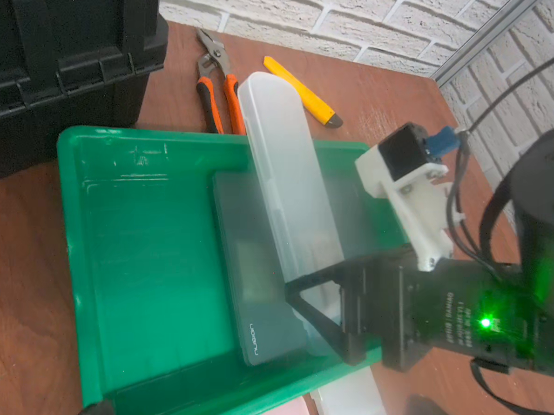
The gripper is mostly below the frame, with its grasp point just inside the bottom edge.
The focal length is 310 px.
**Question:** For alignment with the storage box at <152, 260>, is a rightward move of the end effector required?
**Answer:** no

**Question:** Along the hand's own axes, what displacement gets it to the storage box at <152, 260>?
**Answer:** left 107 millimetres / down 71 millimetres / forward 198 millimetres

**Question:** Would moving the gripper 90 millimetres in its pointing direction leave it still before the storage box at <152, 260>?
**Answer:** yes

